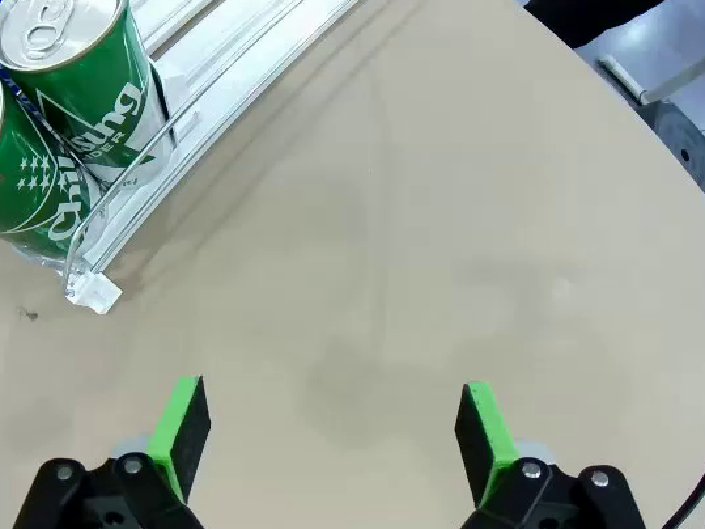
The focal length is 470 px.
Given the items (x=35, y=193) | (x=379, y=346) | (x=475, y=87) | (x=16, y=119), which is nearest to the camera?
(x=16, y=119)

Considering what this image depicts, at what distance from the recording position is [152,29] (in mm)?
263

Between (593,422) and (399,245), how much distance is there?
19.0 centimetres

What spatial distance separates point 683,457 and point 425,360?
0.269 m

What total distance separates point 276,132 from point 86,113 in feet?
0.445

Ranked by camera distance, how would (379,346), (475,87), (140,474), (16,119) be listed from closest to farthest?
(140,474)
(16,119)
(379,346)
(475,87)

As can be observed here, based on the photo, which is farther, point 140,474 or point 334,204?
point 334,204

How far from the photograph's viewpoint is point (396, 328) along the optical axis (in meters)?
0.273

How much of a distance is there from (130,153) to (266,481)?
0.190m

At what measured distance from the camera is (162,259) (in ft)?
0.823

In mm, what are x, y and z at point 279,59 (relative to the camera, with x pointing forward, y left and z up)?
(277, 45, 130)

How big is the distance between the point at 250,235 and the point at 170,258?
4.8 centimetres

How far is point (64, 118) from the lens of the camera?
150mm

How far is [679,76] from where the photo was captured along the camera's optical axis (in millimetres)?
1270

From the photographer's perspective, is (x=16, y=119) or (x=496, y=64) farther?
(x=496, y=64)

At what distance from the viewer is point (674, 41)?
163.9 centimetres

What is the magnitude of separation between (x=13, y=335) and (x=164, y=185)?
130 mm

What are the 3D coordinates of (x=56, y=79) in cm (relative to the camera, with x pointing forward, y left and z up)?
(12.5, 9.7, 6.1)

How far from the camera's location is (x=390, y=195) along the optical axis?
0.931 feet

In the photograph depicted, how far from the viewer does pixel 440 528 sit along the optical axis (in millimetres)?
261

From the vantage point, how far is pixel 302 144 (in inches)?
10.89

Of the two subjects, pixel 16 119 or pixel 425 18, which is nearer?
pixel 16 119

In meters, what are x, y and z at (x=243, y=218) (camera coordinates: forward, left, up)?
(0.264, 0.062, 0.027)
